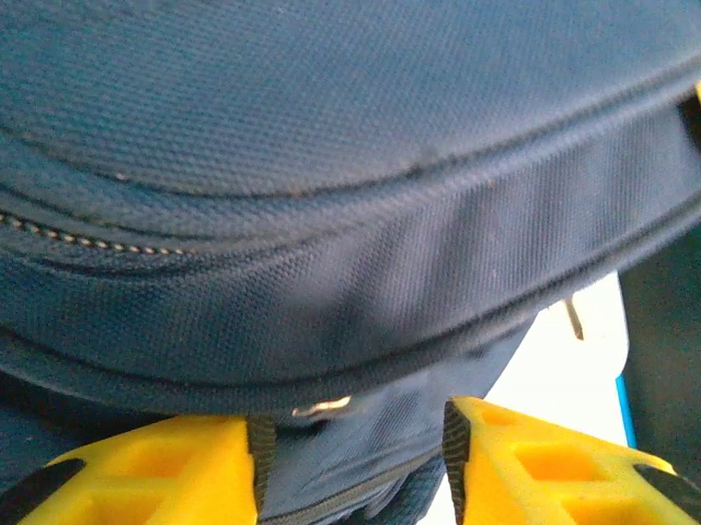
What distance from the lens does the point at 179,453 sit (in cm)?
6.9

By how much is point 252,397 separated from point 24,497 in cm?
3.2

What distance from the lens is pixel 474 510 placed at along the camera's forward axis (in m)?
0.07

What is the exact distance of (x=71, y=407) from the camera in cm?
7.6

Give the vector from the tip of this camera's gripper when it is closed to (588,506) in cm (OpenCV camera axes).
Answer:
(3.1, -0.1, -3.6)

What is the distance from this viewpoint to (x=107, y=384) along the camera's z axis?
0.07 m

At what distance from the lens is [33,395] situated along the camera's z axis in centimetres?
7.4

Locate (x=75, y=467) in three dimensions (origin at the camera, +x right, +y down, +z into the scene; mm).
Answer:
(-40, 30, 62)

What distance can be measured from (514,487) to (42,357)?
69 mm

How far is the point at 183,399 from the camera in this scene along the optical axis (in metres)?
0.07

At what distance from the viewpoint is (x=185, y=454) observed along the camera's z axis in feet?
0.23

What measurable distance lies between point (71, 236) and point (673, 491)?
8.4 centimetres

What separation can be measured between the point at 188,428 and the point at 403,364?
4.0 cm

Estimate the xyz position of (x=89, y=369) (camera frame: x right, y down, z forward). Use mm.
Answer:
(-40, 16, 65)

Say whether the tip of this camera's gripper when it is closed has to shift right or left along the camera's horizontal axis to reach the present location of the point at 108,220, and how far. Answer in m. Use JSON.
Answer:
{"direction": "left", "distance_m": 0.031}

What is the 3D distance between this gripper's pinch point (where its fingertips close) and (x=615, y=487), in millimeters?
50

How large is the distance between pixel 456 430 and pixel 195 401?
0.05 meters

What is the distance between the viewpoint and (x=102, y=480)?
5.9 centimetres

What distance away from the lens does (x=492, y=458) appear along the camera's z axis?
0.06 meters

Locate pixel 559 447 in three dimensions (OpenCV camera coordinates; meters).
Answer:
(0.034, 0.030, 0.069)
